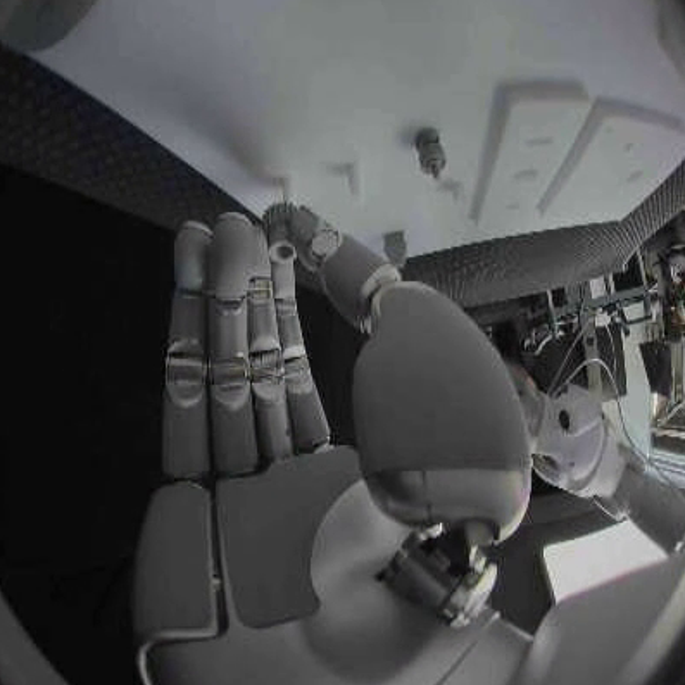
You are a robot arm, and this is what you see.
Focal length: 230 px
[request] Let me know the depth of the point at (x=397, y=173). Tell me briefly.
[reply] Approximately 12.7cm.
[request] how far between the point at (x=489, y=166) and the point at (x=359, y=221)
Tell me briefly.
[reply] ~10.3cm
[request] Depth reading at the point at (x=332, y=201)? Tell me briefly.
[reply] Close to 14.8cm.
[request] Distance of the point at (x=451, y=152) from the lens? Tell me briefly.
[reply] 10.8cm or so.
